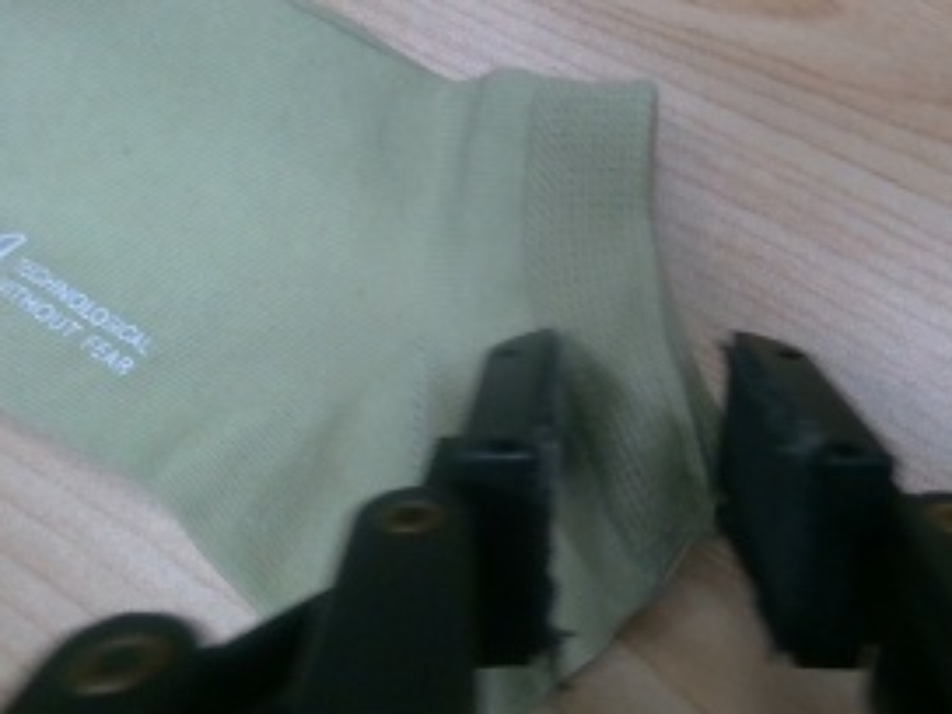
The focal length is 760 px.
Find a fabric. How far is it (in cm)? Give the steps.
Position in the image: (204, 232)
Edges: (208, 555), (308, 7)
Size in the image = √((308 − 208)² + (555 − 7)²) = 557 px
Physical size ≈ 9.6 cm
Depth = focal length × physical size ÷ size in the image = 760 × 9.6 ÷ 557 = 13.1 cm
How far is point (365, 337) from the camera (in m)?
0.125
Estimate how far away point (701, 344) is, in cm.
11.9
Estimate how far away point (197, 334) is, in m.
0.125
